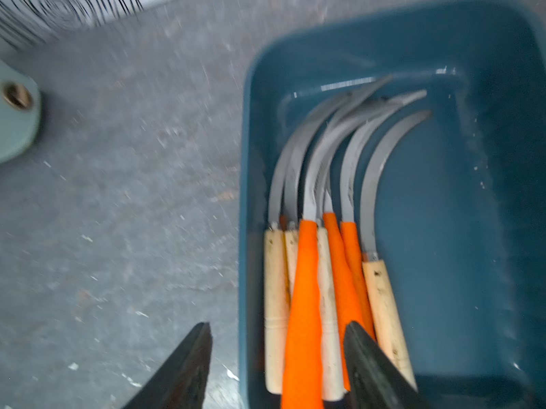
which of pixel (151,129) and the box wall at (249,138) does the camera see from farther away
pixel (151,129)

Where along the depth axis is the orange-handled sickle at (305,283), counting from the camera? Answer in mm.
about 190 millimetres

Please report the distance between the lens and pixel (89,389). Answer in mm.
about 294 millimetres

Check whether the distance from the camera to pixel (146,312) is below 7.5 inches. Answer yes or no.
no

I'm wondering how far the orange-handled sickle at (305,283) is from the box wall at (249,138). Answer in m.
about 0.132 metres

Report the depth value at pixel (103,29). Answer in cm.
about 40.7 centimetres

